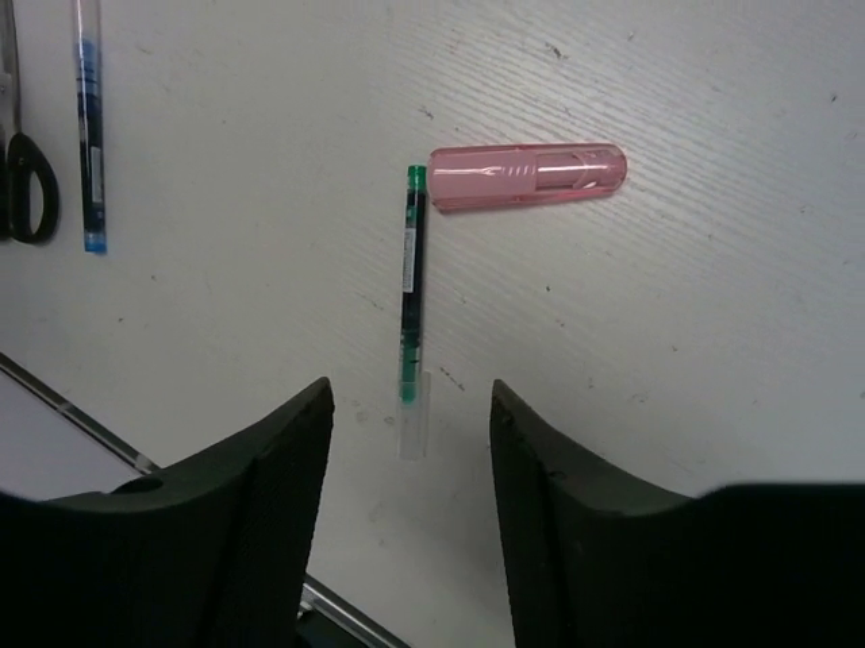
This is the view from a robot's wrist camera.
Q1. What is the remaining forward travel for the fingers to reach the pen at pixel (412,378)? Tell me briefly.
A1. Approx. 2.6 inches.

Q2. Given the gripper's current pointing direction, how far ahead of the fingertips is the scissors at pixel (22,161)? Tell me briefly.
A2. Close to 7.3 inches.

Q3. The pink highlighter at pixel (521,174) - right of the hand or not? (yes/no)
A3. yes

Q4. How far should you strafe to line up with the scissors at pixel (22,161)? Tell me briefly.
A4. Roughly 9.2 inches left for the scissors at pixel (22,161).

